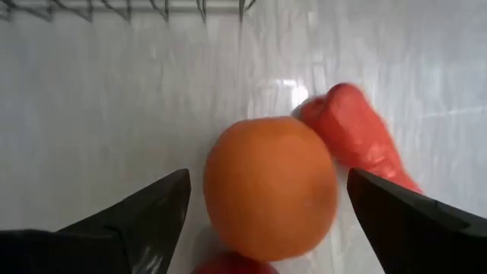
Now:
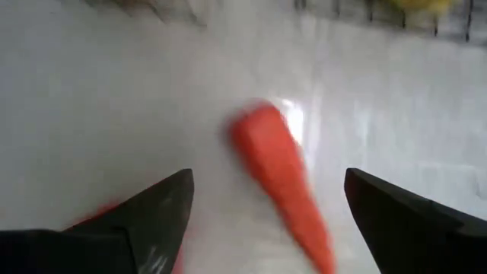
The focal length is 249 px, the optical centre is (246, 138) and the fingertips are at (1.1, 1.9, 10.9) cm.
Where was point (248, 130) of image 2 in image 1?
[332, 113]
